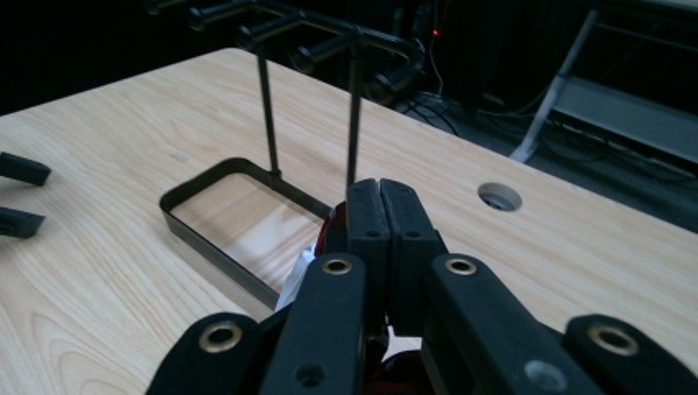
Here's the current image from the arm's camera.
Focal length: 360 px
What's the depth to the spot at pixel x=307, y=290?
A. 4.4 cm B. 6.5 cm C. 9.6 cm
B
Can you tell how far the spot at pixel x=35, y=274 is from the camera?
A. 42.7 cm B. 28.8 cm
B
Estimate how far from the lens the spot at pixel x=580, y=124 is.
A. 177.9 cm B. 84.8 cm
A
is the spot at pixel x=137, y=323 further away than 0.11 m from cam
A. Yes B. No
A
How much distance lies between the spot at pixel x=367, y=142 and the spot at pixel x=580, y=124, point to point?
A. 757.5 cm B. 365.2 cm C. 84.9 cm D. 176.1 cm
D
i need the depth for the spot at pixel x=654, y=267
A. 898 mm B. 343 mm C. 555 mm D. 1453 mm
B
